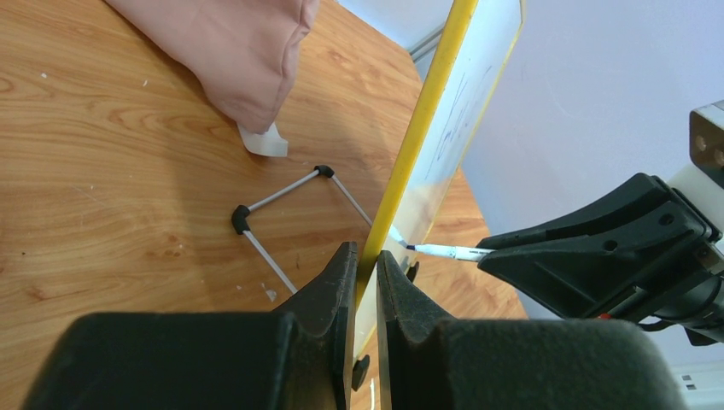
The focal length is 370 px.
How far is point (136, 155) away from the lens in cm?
25.5

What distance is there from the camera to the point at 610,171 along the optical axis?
74.1cm

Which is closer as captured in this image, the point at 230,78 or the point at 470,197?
the point at 230,78

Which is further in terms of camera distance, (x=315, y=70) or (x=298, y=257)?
(x=315, y=70)

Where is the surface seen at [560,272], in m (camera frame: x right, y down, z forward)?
(0.127, 0.042, 0.243)

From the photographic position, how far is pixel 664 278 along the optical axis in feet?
0.733

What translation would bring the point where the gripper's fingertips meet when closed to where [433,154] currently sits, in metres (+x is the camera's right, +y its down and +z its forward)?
(0.026, -0.040, -0.005)

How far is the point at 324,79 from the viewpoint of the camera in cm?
51.5

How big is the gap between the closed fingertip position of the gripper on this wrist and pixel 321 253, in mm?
217

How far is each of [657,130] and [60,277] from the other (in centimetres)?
90.1

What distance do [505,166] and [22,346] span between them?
844 mm

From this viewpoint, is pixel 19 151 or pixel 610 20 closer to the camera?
pixel 19 151

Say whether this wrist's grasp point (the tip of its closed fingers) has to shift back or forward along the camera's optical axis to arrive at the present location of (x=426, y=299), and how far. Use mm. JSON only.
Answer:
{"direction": "back", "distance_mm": 59}

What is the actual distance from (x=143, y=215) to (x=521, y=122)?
2.605 feet

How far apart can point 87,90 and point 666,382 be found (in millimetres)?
320

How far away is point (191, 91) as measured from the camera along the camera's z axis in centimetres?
31.7

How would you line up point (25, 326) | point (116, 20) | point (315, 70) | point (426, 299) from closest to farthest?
point (426, 299)
point (25, 326)
point (116, 20)
point (315, 70)

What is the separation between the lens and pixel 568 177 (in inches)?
30.74

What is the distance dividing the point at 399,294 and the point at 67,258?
204 millimetres

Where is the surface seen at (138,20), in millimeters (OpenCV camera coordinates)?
(-182, -149, 287)

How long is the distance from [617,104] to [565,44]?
169 mm

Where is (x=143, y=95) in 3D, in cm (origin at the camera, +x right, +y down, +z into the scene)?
(-17.3, -8.7, 28.0)

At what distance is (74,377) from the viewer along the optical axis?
1.22 inches

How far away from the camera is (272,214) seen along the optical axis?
13.09 inches

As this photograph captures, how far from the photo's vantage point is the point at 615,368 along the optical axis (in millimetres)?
32

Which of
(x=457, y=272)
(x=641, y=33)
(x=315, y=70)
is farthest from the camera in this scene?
(x=641, y=33)

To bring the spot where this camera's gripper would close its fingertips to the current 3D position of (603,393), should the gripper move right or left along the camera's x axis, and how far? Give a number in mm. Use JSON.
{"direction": "right", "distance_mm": 20}
